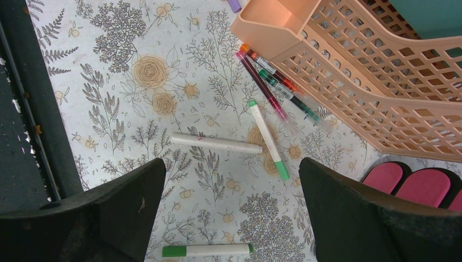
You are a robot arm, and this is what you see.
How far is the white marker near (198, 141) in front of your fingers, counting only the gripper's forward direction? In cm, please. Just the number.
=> 10.3
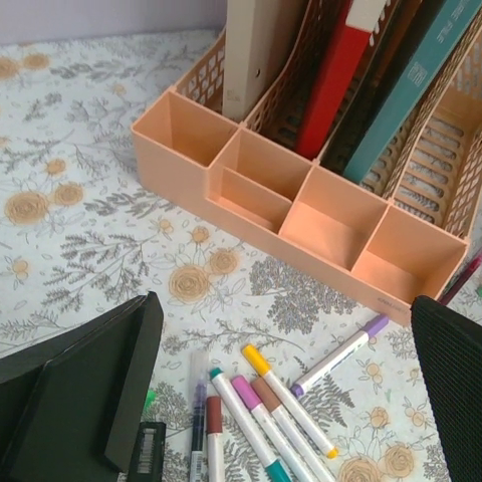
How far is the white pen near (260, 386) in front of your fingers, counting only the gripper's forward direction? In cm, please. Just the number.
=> 7.0
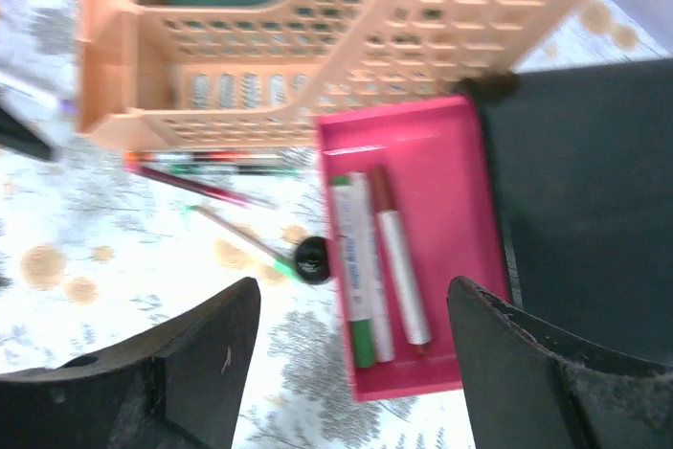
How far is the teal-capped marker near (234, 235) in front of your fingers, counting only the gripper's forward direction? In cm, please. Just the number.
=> 16.2
